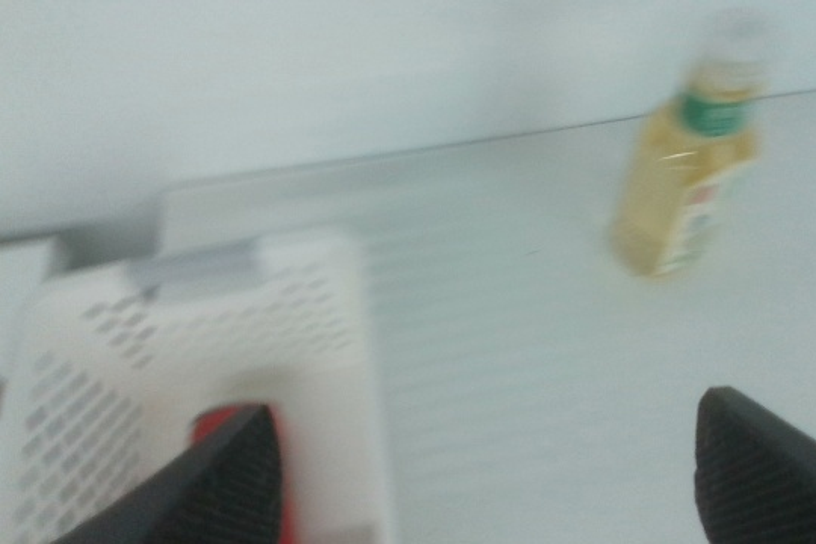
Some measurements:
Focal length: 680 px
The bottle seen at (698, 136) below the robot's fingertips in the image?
no

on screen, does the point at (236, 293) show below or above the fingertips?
above

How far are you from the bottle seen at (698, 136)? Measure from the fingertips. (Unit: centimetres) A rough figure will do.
32 cm

